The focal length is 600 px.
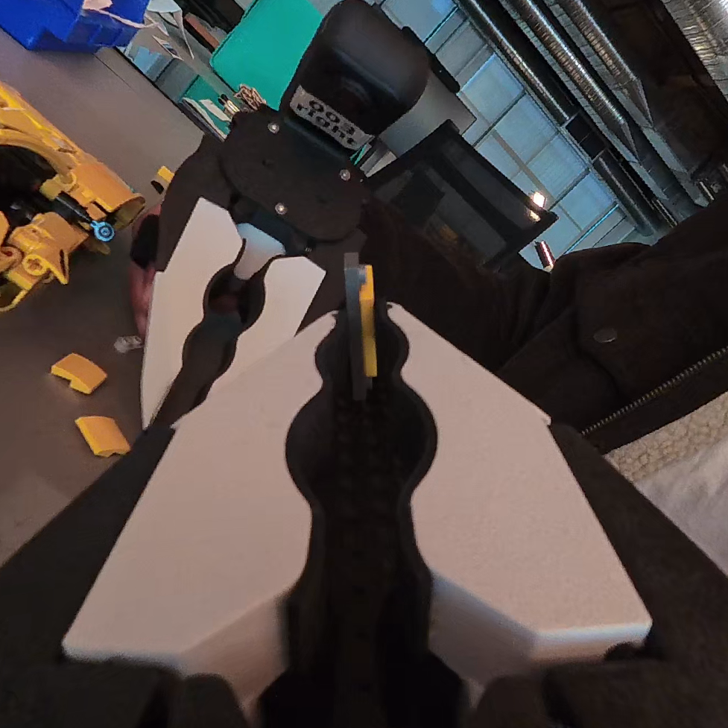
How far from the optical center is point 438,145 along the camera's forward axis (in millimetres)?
1535

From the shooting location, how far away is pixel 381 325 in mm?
131

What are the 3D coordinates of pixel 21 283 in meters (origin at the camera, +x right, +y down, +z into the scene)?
(-0.117, -0.027, 0.206)

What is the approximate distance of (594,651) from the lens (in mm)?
64

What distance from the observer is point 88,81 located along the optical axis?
1.858 ft

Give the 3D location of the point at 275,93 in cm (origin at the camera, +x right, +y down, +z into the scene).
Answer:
(-20.5, -63.1, 140.8)

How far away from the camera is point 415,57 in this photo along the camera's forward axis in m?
0.224

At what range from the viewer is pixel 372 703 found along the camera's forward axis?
0.201 meters

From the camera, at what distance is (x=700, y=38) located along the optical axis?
3591 millimetres

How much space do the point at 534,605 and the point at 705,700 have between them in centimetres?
1.8

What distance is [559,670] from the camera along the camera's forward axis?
62mm

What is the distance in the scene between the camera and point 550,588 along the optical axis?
7.0 centimetres

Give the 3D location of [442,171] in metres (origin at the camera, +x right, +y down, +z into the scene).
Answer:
(0.199, -0.484, 1.513)
